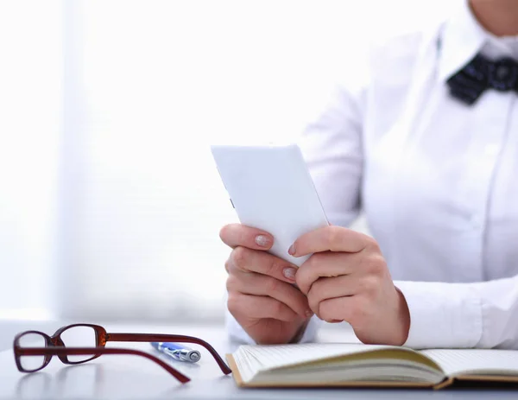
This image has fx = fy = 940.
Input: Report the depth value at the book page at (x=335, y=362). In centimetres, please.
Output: 68
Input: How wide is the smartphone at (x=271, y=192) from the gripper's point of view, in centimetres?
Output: 7
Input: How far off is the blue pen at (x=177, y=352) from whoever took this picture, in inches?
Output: 31
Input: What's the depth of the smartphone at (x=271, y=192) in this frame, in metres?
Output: 0.78
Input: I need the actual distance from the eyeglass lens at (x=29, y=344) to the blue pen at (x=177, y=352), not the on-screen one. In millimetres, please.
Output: 125
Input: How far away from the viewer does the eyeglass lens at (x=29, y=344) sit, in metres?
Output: 0.71
